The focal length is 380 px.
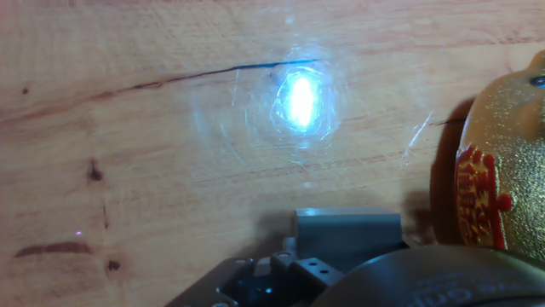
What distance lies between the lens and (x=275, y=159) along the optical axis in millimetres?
304

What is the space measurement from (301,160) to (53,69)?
0.210 meters

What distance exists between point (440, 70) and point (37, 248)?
348 mm

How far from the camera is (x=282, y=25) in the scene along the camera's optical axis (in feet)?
1.004

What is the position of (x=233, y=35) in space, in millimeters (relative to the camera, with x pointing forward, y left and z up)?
(307, 35, 95)

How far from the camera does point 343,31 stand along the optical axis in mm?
305

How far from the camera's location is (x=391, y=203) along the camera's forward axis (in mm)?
302

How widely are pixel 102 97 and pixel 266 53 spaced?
0.444 ft

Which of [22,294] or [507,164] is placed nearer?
[507,164]

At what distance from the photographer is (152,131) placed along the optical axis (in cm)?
30.6

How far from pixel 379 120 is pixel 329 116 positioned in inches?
1.53

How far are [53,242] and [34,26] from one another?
173 mm

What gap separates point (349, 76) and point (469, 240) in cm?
14.6

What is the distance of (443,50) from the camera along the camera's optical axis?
303 mm

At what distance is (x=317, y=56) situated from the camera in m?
0.305

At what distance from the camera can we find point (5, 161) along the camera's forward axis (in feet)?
1.008

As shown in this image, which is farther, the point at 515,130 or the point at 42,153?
the point at 42,153

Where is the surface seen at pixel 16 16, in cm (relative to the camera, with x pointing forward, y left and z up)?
(30.9, 21.0, 11.1)

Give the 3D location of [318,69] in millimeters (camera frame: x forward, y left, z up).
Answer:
(305, -32, 68)

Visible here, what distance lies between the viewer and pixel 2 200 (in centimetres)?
30.7
